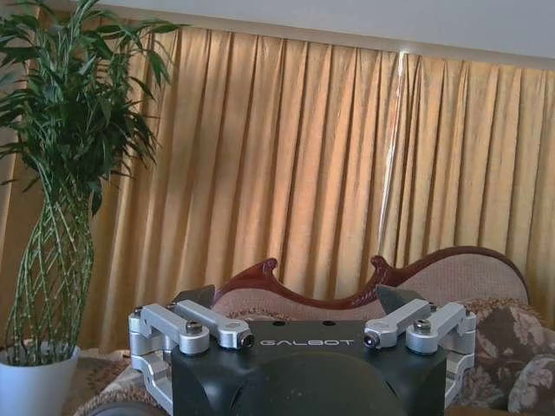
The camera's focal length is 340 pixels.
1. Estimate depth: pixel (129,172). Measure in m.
2.28 metres.
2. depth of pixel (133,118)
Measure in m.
1.73 metres.
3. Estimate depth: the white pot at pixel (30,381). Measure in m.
1.49 metres.
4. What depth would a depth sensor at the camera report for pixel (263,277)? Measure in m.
1.77 metres.
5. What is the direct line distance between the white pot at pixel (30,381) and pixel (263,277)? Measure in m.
1.12 metres.
